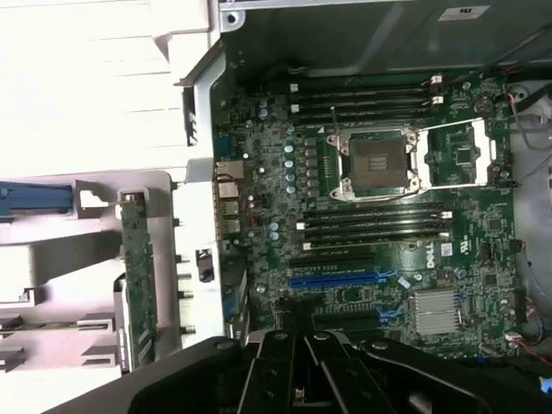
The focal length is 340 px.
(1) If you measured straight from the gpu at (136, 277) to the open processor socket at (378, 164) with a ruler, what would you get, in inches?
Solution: Somewhere around 10.0 inches.
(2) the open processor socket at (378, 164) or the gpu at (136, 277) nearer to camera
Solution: The gpu sits closer.
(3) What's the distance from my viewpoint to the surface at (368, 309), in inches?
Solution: Estimated at 13.8 inches.
